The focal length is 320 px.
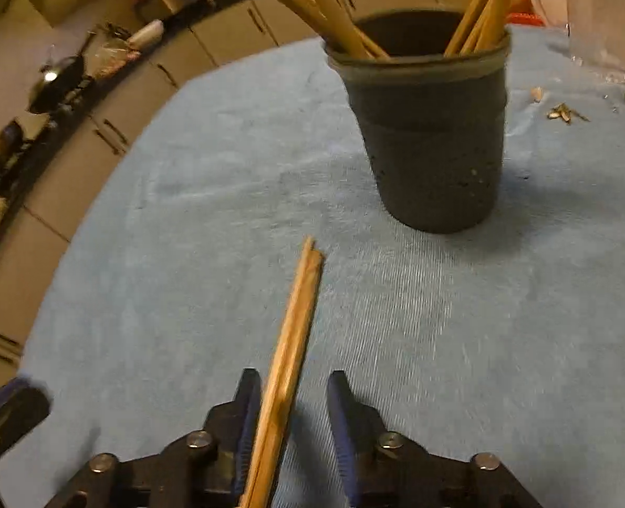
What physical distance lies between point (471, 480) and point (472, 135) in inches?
4.59

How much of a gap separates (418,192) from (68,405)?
0.289m

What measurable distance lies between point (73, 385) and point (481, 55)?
32.4 cm

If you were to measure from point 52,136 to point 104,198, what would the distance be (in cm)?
85.9

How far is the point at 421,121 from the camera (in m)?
0.108

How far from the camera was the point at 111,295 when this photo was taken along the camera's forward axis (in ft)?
0.767

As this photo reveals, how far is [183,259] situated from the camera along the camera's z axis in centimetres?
22.1

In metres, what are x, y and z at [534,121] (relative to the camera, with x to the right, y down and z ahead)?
(0.166, -0.105, 0.185)

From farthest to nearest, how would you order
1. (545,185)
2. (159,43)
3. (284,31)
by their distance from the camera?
(284,31) → (159,43) → (545,185)

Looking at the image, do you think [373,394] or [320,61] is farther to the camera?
[320,61]

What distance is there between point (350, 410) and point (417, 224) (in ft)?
0.342

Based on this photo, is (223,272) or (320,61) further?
(320,61)

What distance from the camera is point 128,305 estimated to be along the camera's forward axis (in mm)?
218

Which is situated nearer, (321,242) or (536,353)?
(536,353)

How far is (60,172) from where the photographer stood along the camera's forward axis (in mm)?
755

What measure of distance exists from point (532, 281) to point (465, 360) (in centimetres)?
5.3

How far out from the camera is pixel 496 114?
10.7cm

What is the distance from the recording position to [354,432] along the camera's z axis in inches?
3.22

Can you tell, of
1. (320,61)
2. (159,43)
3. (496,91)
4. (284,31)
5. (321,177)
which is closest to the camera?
(496,91)

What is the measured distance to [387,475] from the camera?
6.6cm

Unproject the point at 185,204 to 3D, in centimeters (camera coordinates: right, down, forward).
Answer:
(-10.8, -4.4, 26.0)

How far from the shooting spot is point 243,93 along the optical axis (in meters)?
0.355

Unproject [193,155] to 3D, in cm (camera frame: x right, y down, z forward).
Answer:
(-12.0, -10.5, 30.8)
